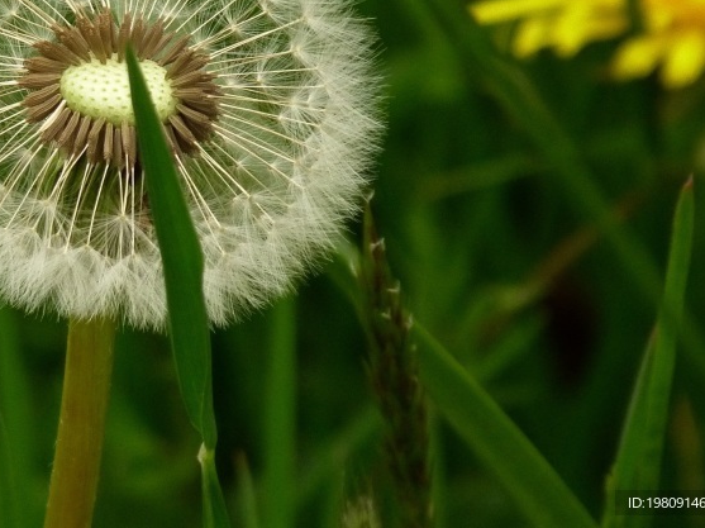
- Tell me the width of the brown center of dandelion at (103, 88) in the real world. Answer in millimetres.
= 17
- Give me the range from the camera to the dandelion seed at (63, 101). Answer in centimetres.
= 17.3
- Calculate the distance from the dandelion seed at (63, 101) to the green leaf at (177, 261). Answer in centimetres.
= 2.6
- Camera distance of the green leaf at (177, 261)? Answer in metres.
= 0.152
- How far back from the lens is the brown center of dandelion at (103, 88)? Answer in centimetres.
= 17.2
